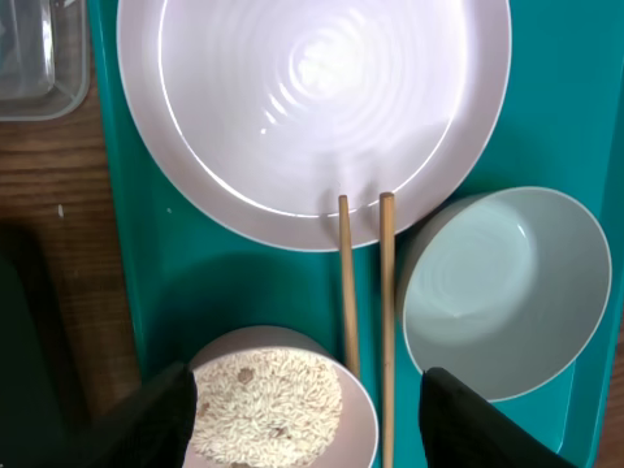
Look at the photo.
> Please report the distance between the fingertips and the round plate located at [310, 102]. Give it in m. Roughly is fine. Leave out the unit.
0.16
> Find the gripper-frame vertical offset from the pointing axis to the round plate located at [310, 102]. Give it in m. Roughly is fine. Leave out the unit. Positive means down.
-0.04
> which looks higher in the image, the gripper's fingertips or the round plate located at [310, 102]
the round plate located at [310, 102]
